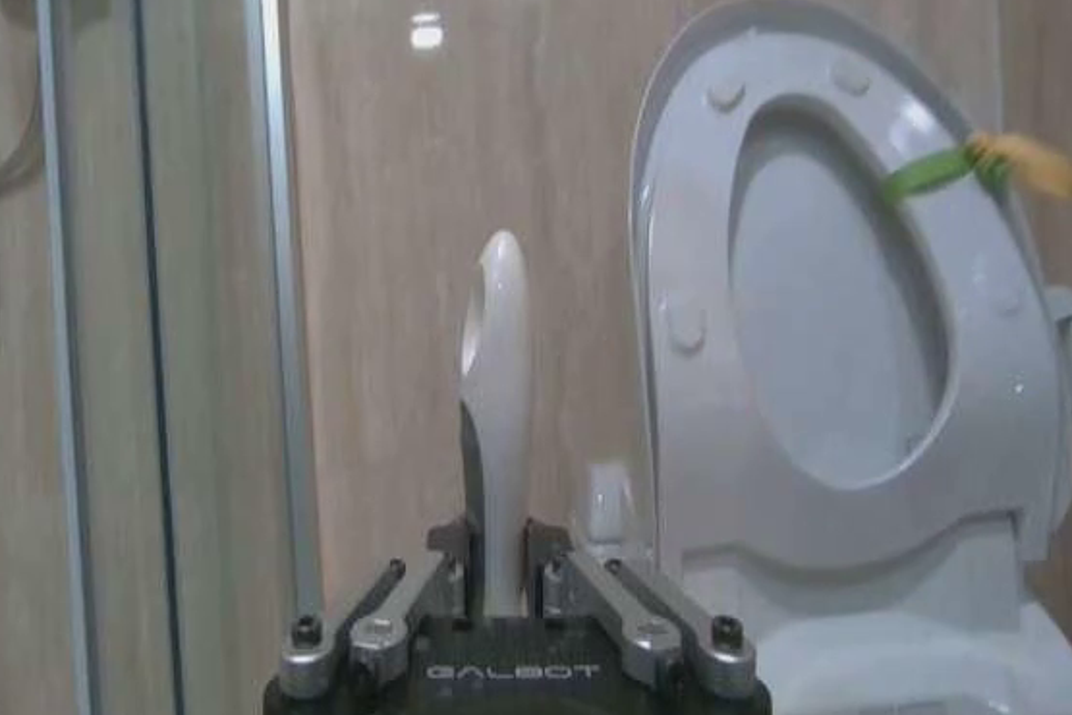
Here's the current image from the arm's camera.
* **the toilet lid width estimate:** 374 mm
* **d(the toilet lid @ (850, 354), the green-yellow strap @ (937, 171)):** 156 mm
